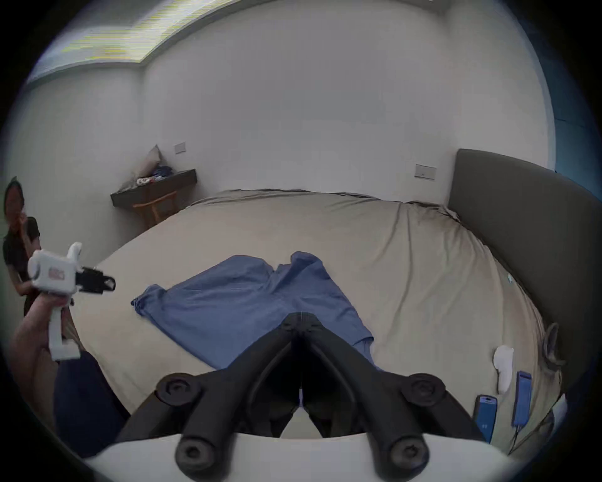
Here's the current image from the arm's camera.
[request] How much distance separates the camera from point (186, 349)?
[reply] The camera is 29.3 centimeters from point (186, 349).
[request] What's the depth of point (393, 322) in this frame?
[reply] It's roughly 37.6 centimeters from the lens.
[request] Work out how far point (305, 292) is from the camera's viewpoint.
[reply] I'd say 47.3 centimeters.
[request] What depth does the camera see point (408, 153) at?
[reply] Approximately 103.0 centimeters.
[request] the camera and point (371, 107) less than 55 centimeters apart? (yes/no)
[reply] No
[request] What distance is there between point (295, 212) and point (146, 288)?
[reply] My estimate is 81.2 centimeters.
